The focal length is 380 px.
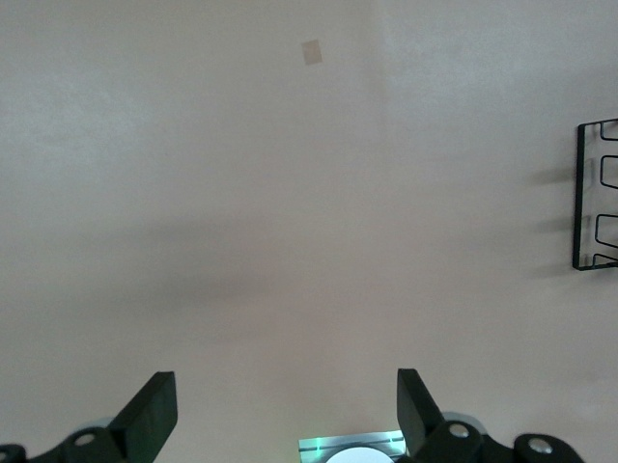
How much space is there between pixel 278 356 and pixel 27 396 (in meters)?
0.44

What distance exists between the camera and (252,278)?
59.3cm

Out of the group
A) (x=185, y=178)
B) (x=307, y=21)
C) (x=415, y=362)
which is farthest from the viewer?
(x=415, y=362)

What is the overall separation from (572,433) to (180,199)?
0.80 m

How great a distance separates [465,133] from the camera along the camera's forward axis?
1.775 feet

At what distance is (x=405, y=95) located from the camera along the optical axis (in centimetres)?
52.7

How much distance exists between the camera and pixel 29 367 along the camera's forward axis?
0.63 meters

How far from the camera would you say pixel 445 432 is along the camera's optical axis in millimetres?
103

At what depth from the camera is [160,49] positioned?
508mm

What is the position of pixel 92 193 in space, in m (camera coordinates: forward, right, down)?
(0.557, -0.329, -0.063)

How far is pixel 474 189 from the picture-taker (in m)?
0.56

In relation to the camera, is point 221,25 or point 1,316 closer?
point 221,25

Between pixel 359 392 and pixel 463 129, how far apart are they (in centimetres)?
46.0

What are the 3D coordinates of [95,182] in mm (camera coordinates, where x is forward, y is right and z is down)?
(553, -323, -79)

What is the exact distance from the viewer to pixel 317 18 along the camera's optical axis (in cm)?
50.1

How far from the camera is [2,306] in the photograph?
0.60 meters

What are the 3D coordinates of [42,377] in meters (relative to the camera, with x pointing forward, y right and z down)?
(0.632, -0.460, 0.242)

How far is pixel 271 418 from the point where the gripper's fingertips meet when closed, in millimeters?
562

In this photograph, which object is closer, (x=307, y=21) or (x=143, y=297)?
(x=307, y=21)

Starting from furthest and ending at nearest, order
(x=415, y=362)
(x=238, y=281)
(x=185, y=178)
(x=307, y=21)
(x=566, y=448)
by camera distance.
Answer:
(x=415, y=362) → (x=238, y=281) → (x=185, y=178) → (x=307, y=21) → (x=566, y=448)

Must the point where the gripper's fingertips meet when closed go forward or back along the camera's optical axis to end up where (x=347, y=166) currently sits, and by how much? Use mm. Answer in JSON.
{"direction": "forward", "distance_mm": 387}

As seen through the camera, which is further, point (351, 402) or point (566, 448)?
point (351, 402)

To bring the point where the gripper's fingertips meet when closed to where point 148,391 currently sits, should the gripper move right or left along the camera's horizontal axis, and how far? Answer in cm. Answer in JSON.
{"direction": "left", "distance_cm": 4.8}

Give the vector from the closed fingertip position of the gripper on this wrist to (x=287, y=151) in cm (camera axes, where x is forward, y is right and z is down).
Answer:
(38.1, -2.6, -18.4)

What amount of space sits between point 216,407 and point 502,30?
737mm

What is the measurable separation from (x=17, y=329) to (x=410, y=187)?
2.207 ft

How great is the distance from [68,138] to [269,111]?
29.5 centimetres
